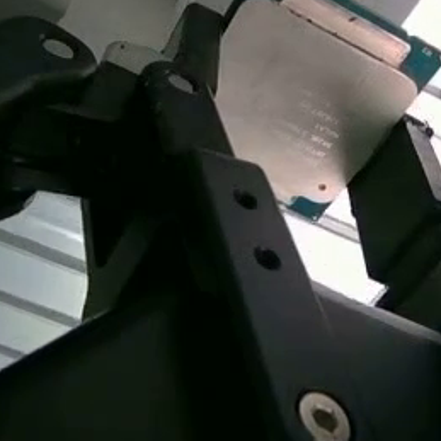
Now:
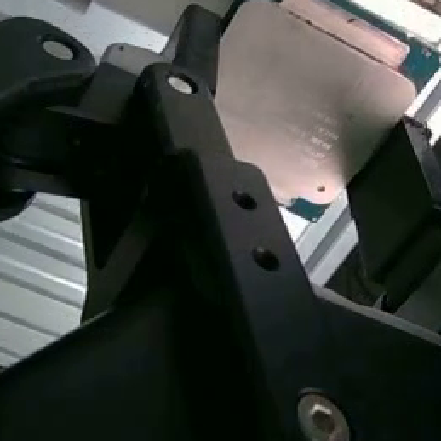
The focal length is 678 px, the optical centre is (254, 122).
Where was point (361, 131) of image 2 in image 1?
moved
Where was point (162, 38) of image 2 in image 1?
hidden
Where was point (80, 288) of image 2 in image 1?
hidden
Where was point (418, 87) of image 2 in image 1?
moved
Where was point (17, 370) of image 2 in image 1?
on the gripper
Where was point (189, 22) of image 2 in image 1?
on the gripper
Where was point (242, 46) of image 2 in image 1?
moved
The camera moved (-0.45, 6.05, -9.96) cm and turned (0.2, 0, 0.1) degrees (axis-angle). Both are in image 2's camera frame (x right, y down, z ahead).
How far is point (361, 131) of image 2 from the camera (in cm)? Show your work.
In image 1: it moved, so can't triangulate
Depth by eye ≈ 14.9 cm
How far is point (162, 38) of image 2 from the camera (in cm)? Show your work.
In image 1: hidden, so can't triangulate
Depth by eye ≈ 38.4 cm
